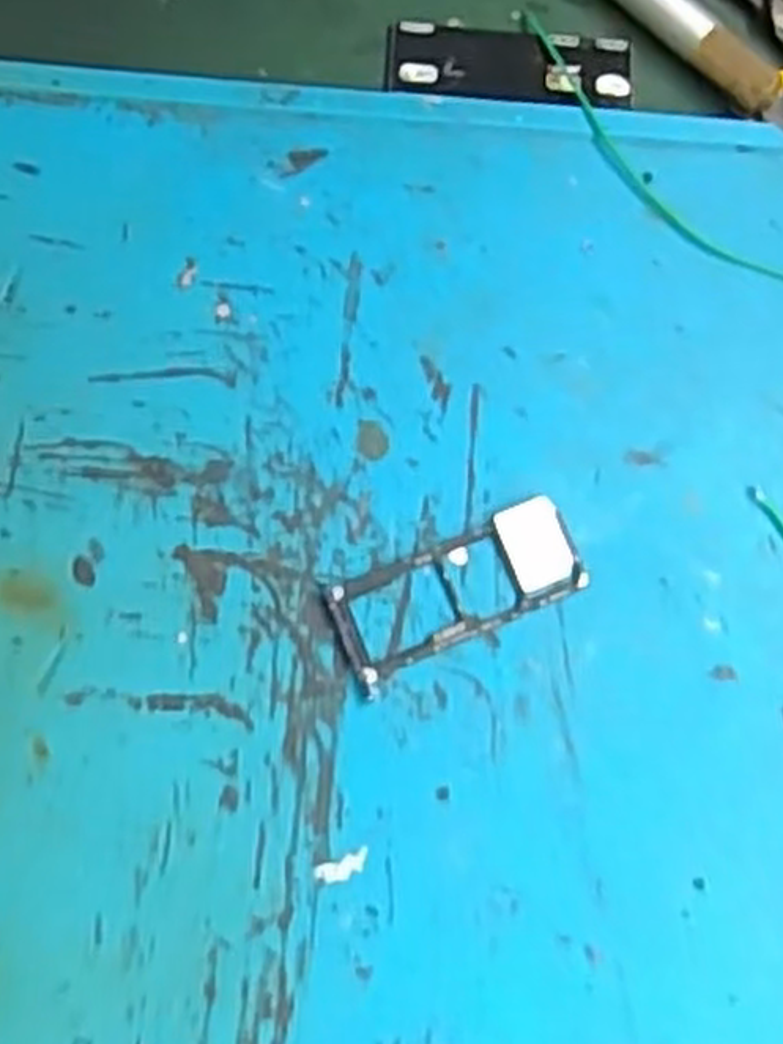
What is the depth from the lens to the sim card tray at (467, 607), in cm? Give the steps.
Edge pixels: (337, 645), (573, 541)
Actual size across the view ≈ 3.9 cm
Apparent size = √((573 - 337)² + (645 - 541)²) = 258 px
Focal length ≈ 1170 px
Depth = focal length · actual size / apparent size = 1170 · 3.9 / 258 = 17.7 cm
